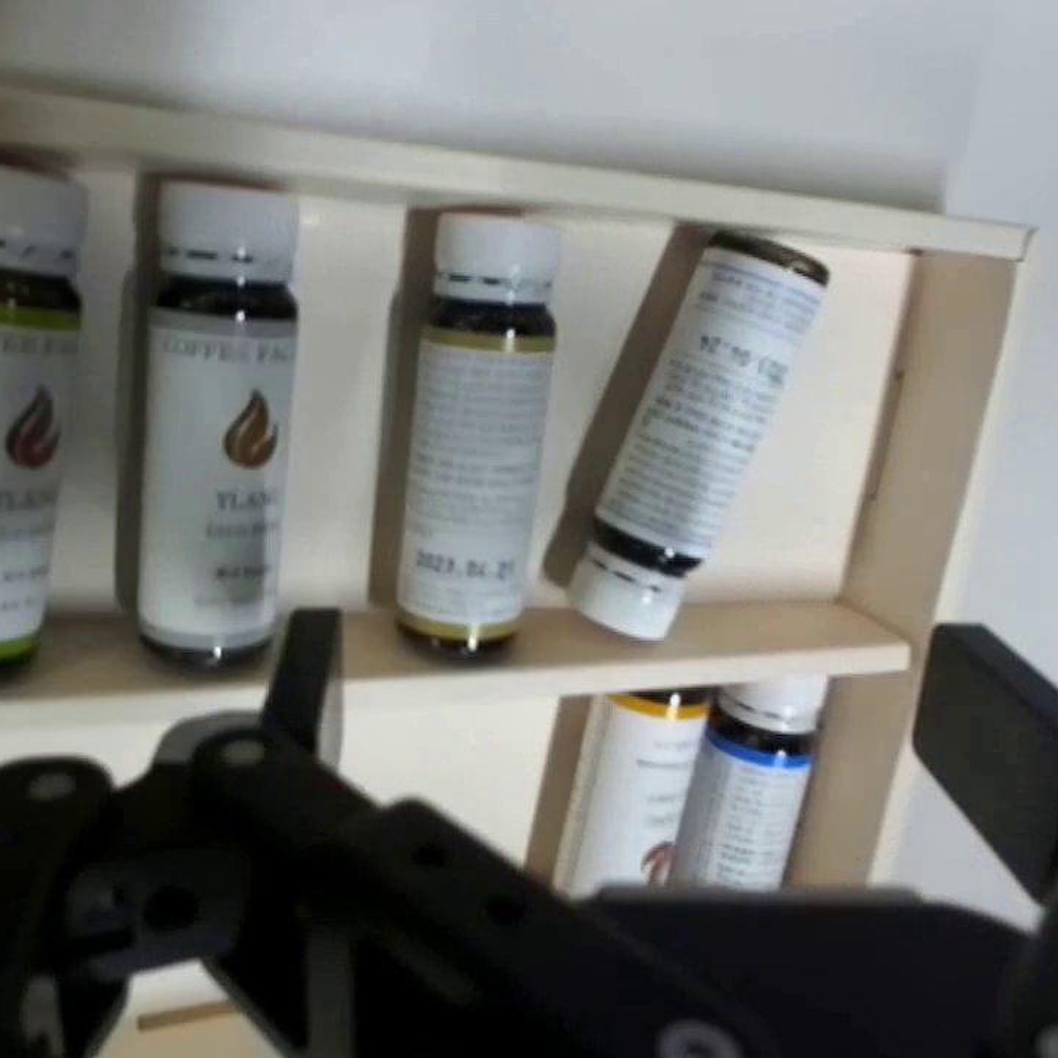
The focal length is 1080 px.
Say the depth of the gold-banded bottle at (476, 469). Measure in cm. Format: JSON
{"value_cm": 18.9}
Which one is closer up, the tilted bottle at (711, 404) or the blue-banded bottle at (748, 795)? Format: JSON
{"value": "tilted bottle"}
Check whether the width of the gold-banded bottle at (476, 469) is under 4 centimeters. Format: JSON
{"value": true}
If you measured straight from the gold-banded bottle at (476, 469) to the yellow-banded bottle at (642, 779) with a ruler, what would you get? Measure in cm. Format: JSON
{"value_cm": 7.8}
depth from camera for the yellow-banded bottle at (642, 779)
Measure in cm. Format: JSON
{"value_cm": 22.1}
